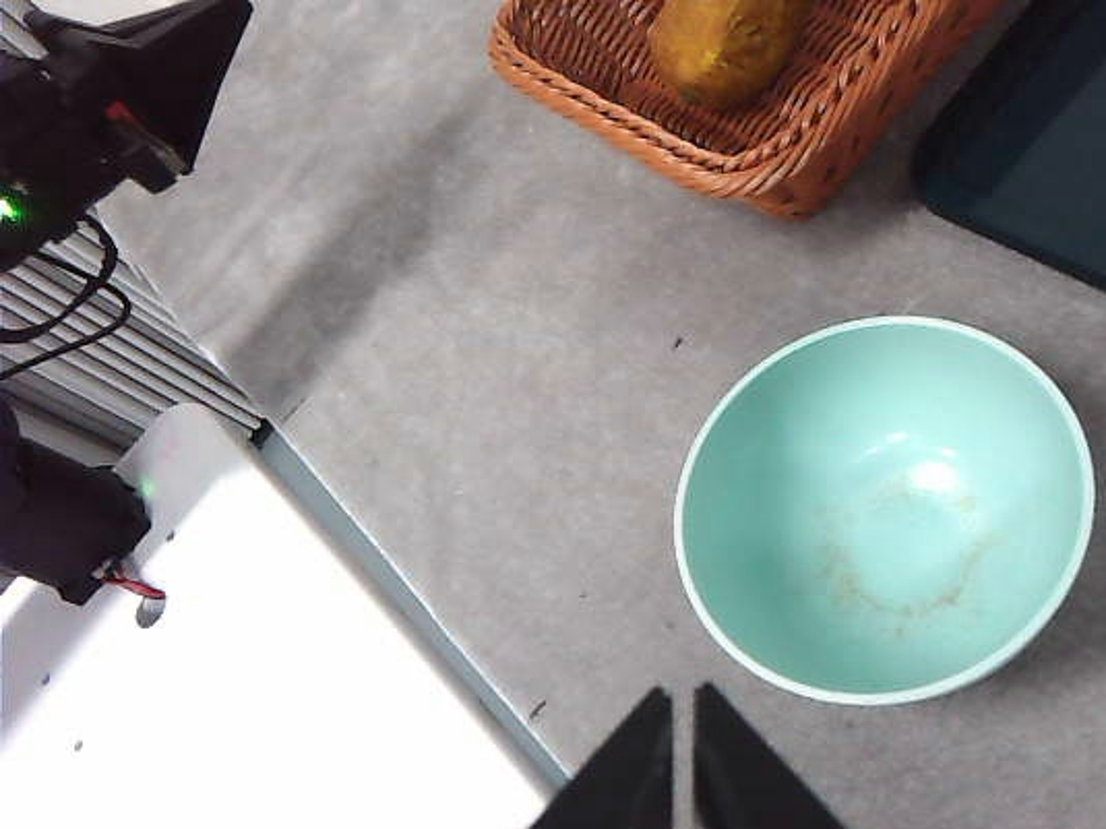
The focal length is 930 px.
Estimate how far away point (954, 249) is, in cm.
35.0
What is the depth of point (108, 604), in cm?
46.0
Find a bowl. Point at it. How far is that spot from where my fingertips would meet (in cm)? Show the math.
Where the fingertips would meet: pixel (685, 717), depth ≈ 12.3 cm
Bowl: pixel (885, 507), depth ≈ 32.1 cm
Ahead = object depth - fingertip depth = 32.1 - 12.3 = 19.8 cm
Right of the fingertips ≈ 7.1 cm
Down from the fingertips ≈ -2.5 cm
Distance = √(ahead² + right² + down²) = √(19.8² + 7.1² + (-2.5)²) = 21.2 cm
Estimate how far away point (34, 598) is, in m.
0.486
